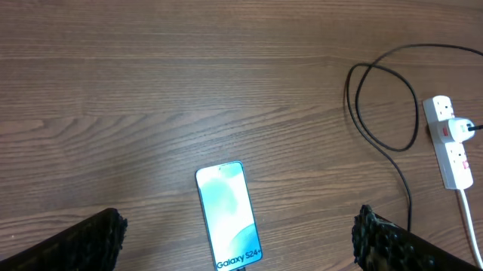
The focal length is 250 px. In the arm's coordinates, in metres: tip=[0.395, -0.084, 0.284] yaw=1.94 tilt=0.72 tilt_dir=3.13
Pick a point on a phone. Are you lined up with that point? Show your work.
Phone: pixel (220, 179)
Spot straight below the gripper: (180, 194)
Error right in the image ~ 0.059 m
Error up in the image ~ 0.023 m
Image right, in the arm's axes = (cos(yaw), sin(yaw)) = (cos(1.94), sin(1.94)) = (-0.361, 0.933)
Image up, in the arm's axes = (-sin(yaw), cos(yaw)) = (-0.933, -0.361)
Move = error right * image right + error up * image up = 0.059 * (-0.361, 0.933) + 0.023 * (-0.933, -0.361) = (-0.043, 0.047) m
Target = tip + move = (0.395, -0.084) + (-0.043, 0.047) = (0.352, -0.037) m
Length of the move = sqrt((-0.043)**2 + 0.047**2) = 0.064 m
Lined up (within 0.02 m)? 0.064 >= 0.02, so no
